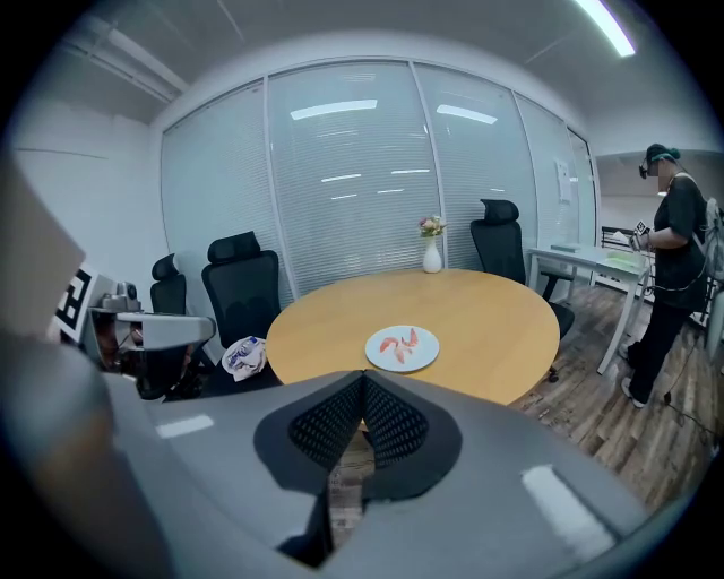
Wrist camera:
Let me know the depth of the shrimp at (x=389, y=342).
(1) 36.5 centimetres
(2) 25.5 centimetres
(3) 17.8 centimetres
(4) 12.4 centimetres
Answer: (1)
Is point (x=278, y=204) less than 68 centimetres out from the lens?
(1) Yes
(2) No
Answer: (2)
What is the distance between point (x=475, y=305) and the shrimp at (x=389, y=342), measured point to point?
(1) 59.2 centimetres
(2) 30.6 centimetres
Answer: (2)
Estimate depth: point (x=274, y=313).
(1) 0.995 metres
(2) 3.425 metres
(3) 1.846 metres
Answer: (1)
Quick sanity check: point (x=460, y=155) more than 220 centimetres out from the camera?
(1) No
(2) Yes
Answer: (1)
